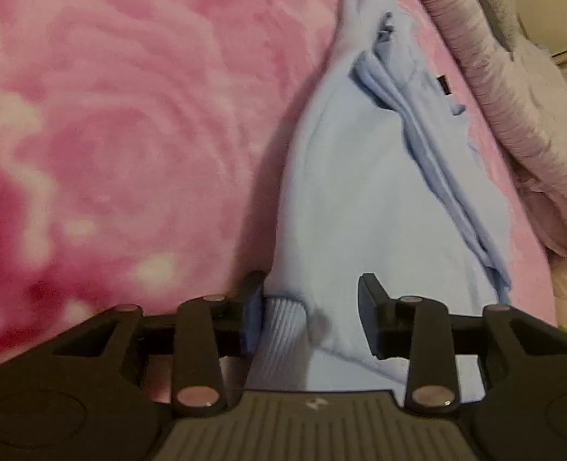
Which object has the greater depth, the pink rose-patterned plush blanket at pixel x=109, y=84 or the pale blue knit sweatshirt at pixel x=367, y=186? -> pale blue knit sweatshirt
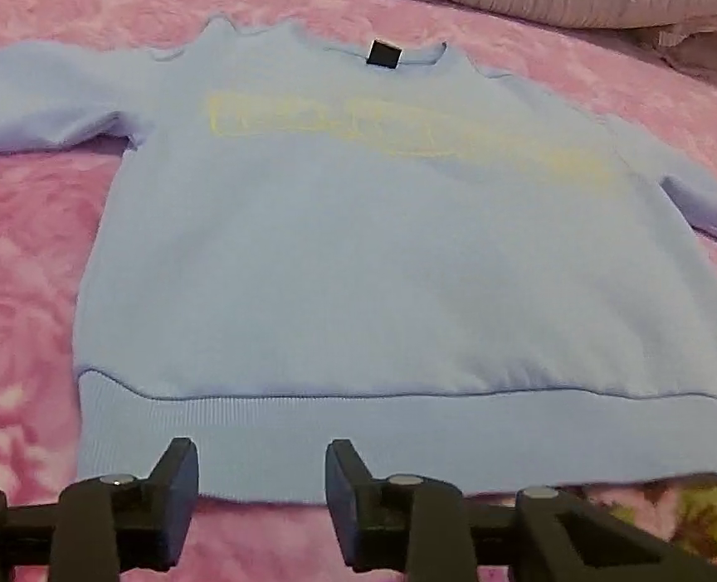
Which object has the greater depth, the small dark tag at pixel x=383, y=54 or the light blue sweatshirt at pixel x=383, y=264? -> small dark tag
